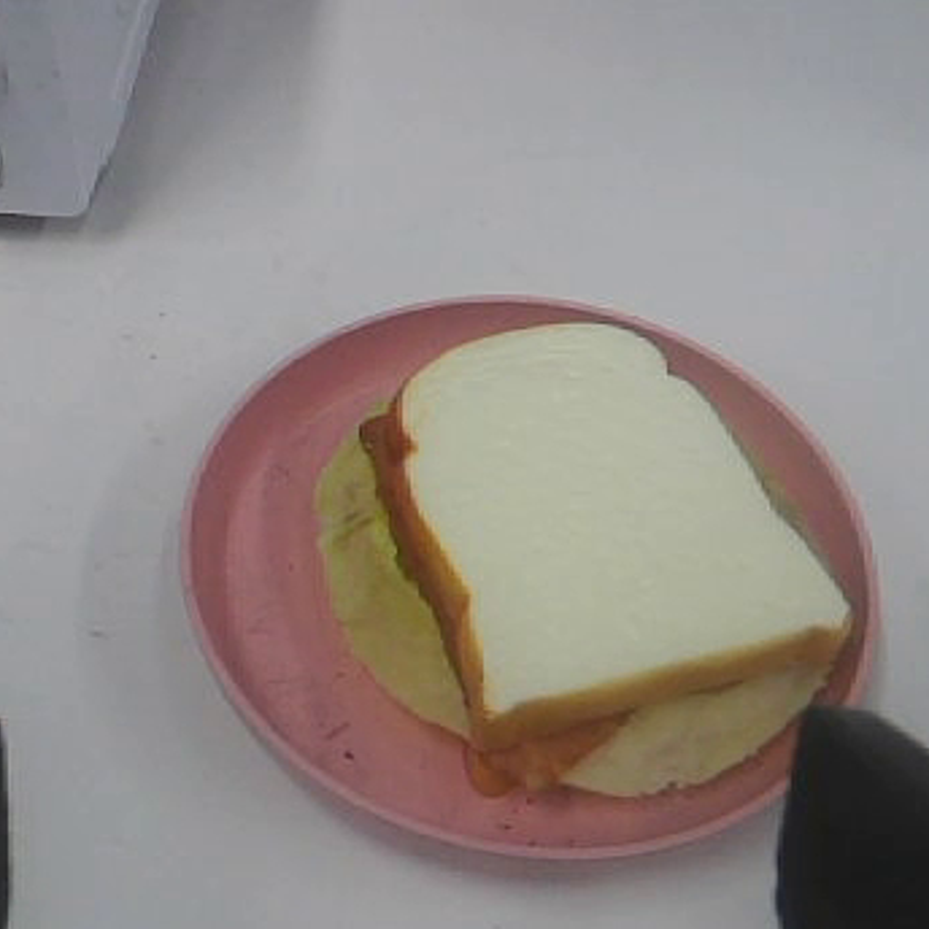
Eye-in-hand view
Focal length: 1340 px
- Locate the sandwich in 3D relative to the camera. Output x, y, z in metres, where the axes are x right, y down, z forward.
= (0.047, 0.033, 0.367)
